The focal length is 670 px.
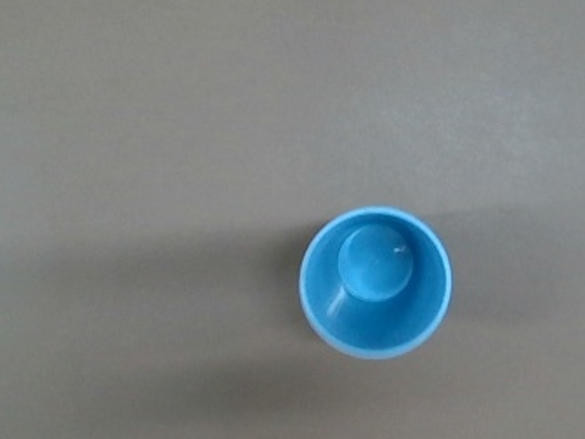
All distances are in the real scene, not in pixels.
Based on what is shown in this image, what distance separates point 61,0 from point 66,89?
0.058m

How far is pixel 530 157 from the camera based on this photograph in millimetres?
455

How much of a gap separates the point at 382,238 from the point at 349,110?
0.091 meters

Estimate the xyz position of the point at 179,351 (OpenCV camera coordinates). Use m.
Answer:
(-0.081, 0.096, 0.491)

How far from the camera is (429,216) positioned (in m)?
0.466

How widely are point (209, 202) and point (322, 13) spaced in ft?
0.491

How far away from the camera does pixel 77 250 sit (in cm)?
49.7

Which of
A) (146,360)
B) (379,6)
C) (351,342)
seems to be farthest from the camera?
(146,360)

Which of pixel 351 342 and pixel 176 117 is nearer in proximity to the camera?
pixel 351 342

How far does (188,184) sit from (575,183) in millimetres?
269

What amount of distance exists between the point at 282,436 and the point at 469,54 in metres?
0.301

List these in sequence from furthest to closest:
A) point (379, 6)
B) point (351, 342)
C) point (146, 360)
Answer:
point (146, 360) > point (379, 6) > point (351, 342)

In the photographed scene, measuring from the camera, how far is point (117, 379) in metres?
0.498

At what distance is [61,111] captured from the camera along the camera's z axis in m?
0.494

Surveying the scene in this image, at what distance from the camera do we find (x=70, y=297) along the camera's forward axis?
49.9 centimetres

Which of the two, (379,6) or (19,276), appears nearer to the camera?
(379,6)

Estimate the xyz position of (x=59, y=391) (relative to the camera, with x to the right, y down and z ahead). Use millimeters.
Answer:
(-170, 127, 503)

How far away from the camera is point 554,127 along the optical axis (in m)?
0.453

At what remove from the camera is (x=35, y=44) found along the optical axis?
49.4 cm

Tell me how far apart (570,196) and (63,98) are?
14.07 inches

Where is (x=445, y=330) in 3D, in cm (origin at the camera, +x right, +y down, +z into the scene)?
(10.9, 7.9, 46.7)

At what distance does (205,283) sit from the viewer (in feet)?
1.596
